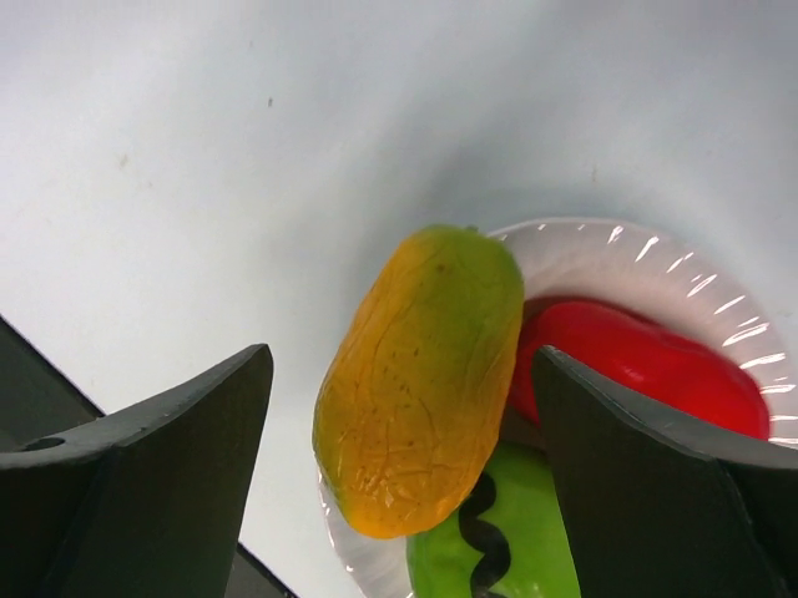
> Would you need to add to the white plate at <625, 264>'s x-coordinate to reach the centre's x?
no
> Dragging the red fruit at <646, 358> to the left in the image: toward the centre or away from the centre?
toward the centre
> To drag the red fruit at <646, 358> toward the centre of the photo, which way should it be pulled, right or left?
left
